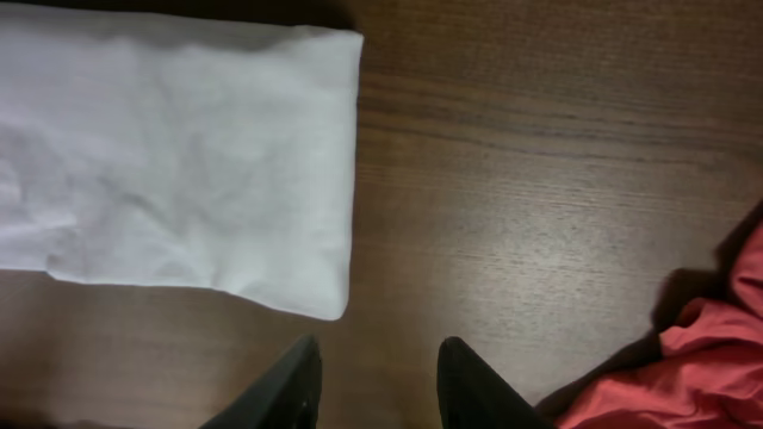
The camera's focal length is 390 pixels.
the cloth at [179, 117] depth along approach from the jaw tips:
13.1 cm
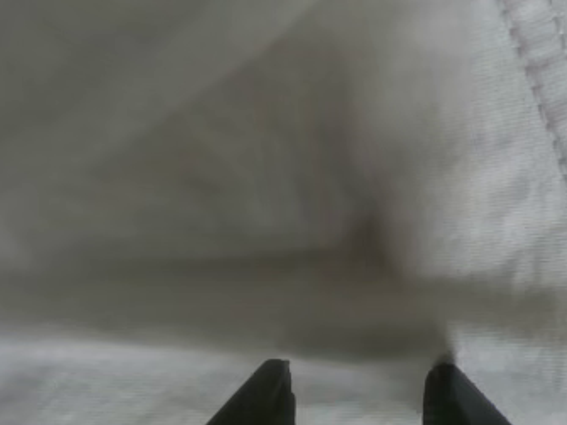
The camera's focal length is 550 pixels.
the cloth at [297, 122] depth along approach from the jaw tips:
2.0 cm
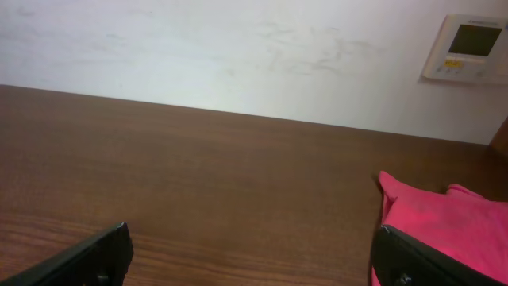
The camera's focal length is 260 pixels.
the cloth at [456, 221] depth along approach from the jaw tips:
20.8 cm
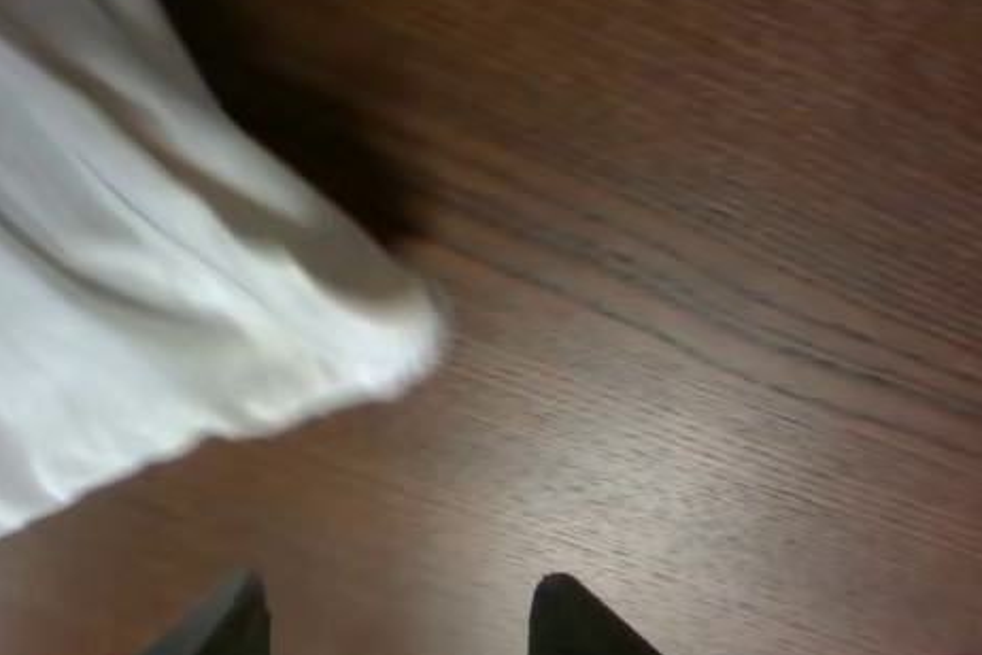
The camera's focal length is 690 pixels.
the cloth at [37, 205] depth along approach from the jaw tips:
8.9 cm
